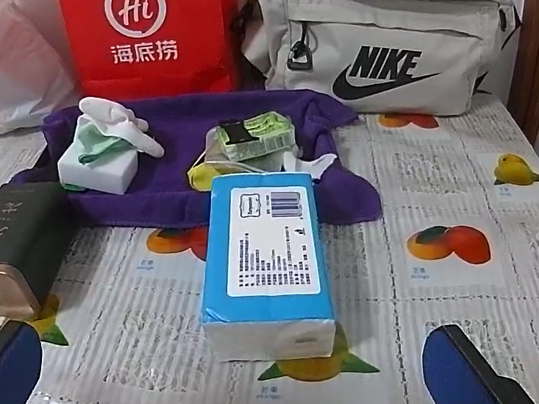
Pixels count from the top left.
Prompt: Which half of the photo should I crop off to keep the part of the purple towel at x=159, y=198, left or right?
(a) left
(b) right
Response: b

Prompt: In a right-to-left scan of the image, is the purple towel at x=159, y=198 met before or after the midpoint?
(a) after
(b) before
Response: a

